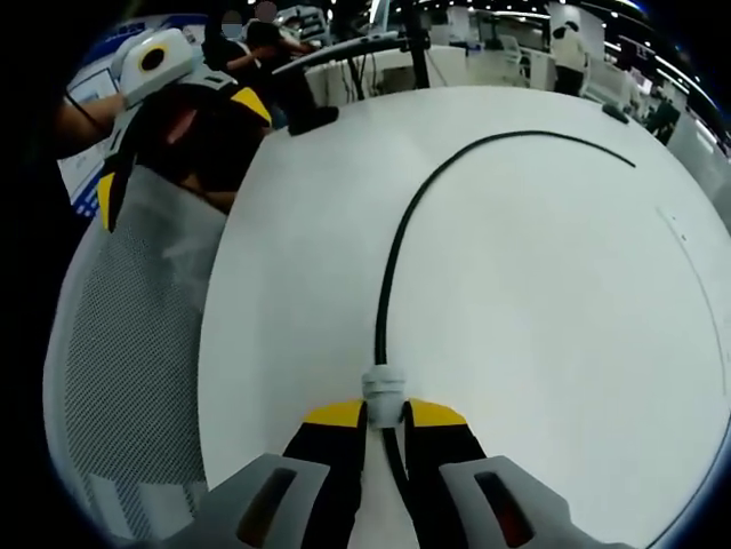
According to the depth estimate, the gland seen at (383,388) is 10.9 centimeters from the camera.
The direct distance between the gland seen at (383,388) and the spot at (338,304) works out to 7.7 centimeters.
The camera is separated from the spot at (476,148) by 24.2 centimeters.
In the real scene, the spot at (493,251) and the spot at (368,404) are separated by 13.8 centimeters, point to point.
